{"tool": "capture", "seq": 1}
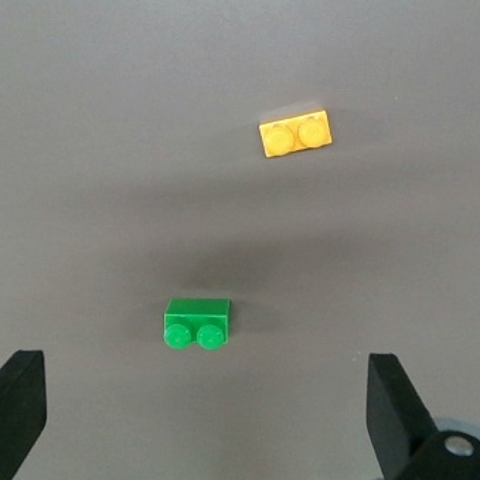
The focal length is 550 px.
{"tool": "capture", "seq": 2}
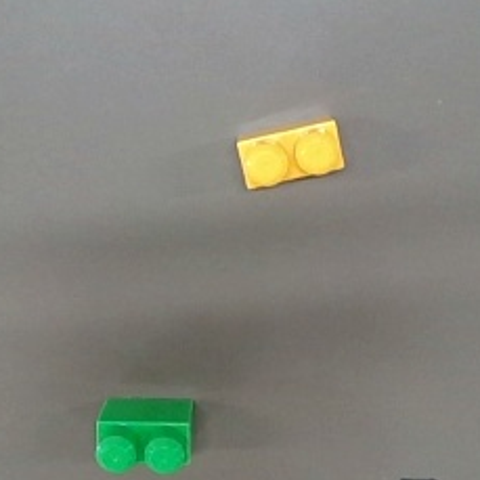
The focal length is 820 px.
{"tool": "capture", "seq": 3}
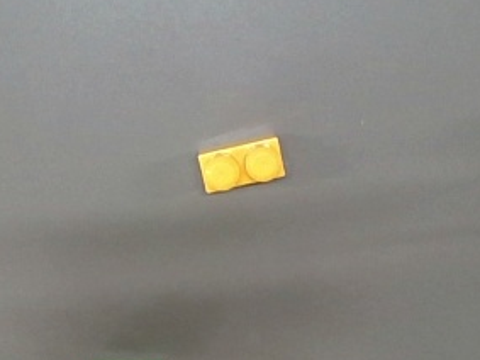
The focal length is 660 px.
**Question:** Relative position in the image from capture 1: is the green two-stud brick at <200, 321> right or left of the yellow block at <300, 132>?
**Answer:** Left.

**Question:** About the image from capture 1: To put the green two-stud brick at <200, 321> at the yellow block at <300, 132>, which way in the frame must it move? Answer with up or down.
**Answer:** Up.

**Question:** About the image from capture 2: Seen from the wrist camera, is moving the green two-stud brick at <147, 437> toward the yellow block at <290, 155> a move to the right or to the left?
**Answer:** Right.

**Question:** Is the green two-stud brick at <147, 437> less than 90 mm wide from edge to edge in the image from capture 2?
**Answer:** Yes.

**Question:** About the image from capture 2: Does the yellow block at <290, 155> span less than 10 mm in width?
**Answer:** No.

